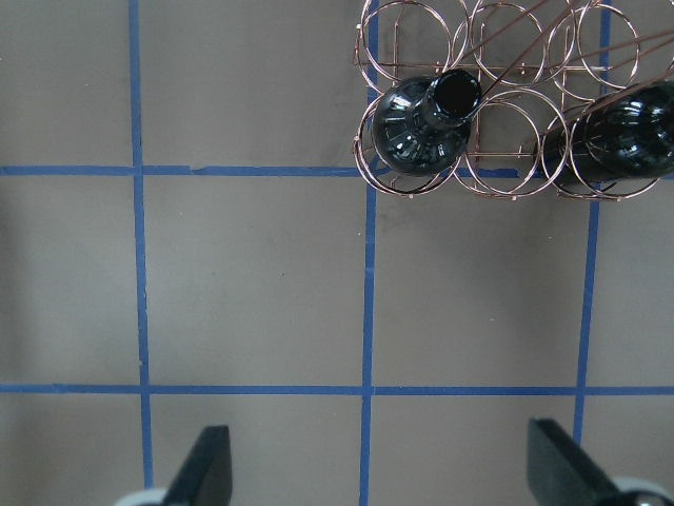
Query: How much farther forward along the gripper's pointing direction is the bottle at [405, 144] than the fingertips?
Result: ~0.193 m.
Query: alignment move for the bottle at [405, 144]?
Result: Right: 0.034 m, then up: 0.117 m.
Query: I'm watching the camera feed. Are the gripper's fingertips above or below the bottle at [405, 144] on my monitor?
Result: Below.
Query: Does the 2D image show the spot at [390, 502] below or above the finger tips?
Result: Below.
